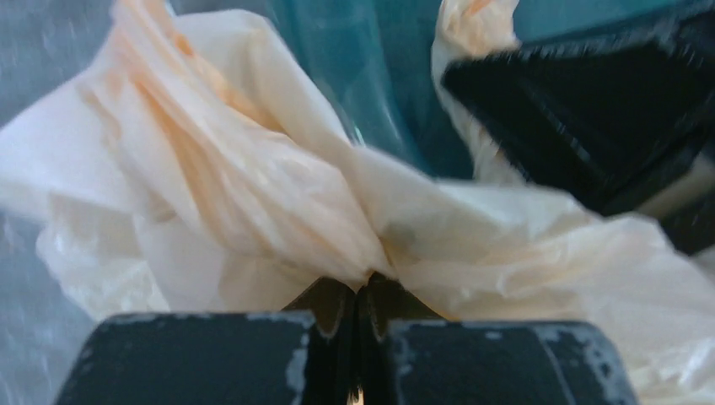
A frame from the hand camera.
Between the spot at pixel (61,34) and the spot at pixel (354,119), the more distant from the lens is the spot at pixel (354,119).
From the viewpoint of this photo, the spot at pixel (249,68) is 4.9 inches away.
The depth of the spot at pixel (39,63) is 4.4 inches.
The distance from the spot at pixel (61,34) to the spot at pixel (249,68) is 2.2 inches.
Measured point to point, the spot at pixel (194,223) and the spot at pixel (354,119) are 3.1 inches apart.
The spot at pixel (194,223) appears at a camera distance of 4.5 inches.
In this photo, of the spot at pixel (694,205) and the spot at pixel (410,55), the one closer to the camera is the spot at pixel (694,205).
